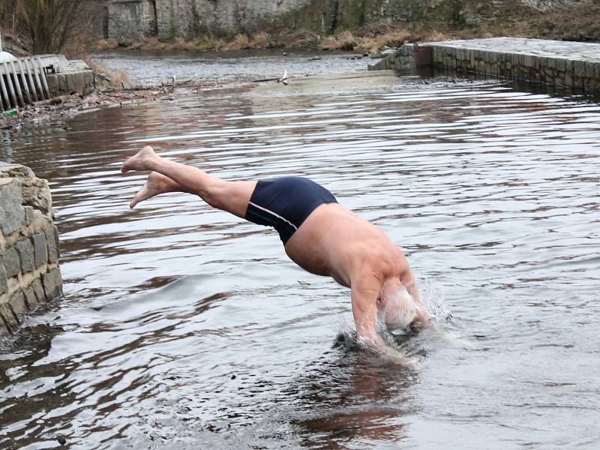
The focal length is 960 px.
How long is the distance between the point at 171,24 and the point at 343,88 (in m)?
45.8

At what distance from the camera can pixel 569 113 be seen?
15.4 meters

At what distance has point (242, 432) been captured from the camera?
449cm

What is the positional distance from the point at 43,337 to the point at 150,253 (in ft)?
7.30

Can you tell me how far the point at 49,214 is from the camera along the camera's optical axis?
23.3 ft

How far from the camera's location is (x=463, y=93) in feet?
66.6

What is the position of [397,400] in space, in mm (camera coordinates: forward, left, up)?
(4793, -491, -878)

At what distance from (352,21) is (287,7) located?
6.61 metres

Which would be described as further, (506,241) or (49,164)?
(49,164)

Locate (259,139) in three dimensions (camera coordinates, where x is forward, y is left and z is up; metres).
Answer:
(14.98, 0.63, 1.33)

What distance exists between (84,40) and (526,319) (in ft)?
99.8

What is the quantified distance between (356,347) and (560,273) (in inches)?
76.6

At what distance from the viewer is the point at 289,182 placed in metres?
5.81

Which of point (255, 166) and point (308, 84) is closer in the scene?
point (255, 166)

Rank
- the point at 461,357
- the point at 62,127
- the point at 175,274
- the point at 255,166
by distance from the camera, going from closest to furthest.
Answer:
1. the point at 461,357
2. the point at 175,274
3. the point at 255,166
4. the point at 62,127

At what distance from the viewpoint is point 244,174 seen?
11555mm

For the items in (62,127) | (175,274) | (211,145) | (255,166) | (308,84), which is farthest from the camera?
(308,84)

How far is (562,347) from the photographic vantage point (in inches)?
211

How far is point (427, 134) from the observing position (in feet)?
46.4

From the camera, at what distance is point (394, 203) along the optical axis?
9.39 meters

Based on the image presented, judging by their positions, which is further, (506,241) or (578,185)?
(578,185)

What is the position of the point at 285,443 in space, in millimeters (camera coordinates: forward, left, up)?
(4336, 66, -992)

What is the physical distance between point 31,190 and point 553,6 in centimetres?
4310
